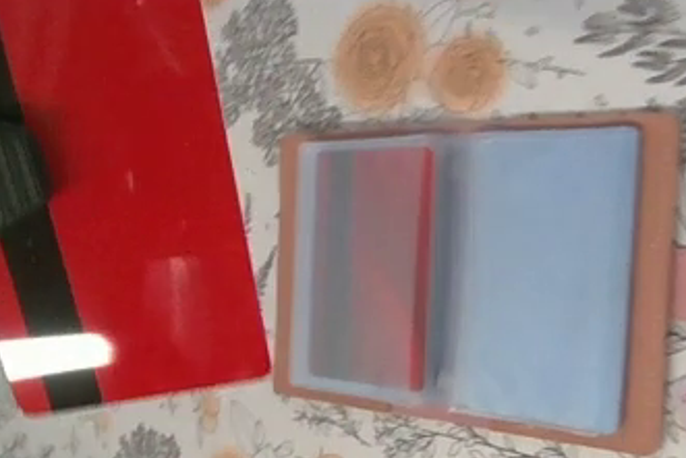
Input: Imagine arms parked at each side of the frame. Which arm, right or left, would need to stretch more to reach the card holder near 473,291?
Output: left
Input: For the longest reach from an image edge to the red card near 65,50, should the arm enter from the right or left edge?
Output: right
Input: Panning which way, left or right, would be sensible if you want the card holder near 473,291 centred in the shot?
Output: right
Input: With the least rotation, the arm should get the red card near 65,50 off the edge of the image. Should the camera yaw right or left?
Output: right
